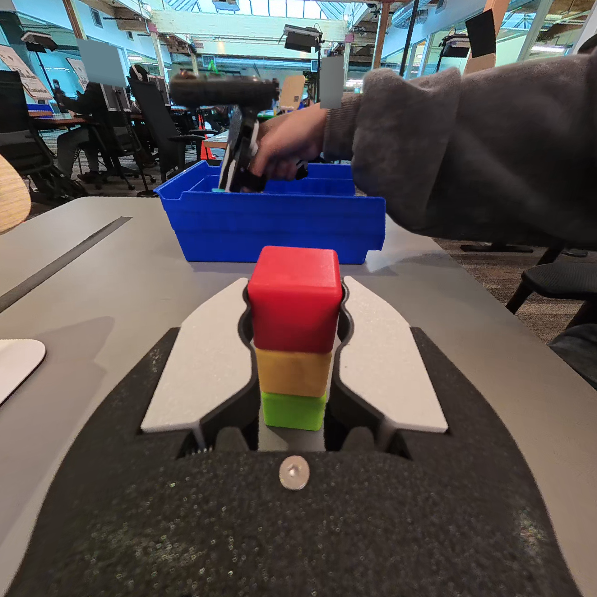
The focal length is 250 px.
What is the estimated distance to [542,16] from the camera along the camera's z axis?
3.49m

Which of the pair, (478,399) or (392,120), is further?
(392,120)

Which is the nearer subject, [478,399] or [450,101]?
[478,399]

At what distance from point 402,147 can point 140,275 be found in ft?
1.22

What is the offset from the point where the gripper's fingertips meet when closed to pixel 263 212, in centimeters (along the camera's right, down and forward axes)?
(-4.3, -9.9, 17.2)

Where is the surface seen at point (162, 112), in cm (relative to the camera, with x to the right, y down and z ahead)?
(-101.6, -139.2, 187.1)

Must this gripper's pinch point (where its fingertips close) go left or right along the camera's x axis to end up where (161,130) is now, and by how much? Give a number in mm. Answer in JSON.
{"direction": "left", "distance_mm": 961}

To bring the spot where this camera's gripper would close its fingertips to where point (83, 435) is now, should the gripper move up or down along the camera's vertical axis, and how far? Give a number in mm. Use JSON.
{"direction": "down", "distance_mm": 42}

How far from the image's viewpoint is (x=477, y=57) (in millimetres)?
1807

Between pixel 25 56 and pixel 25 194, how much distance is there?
6.85 meters

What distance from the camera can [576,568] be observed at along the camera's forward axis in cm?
13.0

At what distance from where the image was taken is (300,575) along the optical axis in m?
0.04

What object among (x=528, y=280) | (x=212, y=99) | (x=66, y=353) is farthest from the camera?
(x=528, y=280)

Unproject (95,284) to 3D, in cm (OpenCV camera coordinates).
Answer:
(-25.8, -1.8, 31.8)

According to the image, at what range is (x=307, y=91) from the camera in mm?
3101

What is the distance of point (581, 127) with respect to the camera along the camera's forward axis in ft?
0.84

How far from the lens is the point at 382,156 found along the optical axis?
30.8 centimetres

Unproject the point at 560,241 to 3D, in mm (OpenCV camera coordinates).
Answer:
(353, -77, 337)

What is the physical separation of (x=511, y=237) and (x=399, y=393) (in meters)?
0.41

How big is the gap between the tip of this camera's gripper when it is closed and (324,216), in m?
0.20

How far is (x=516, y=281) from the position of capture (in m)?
1.68

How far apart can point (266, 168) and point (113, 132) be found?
136.94 inches

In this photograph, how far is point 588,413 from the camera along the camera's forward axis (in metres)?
0.20

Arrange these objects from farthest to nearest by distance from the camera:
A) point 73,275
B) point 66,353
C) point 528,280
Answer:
point 528,280
point 73,275
point 66,353

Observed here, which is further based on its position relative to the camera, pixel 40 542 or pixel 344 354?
pixel 344 354

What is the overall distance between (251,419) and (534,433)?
228mm

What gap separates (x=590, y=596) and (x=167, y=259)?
0.47 metres
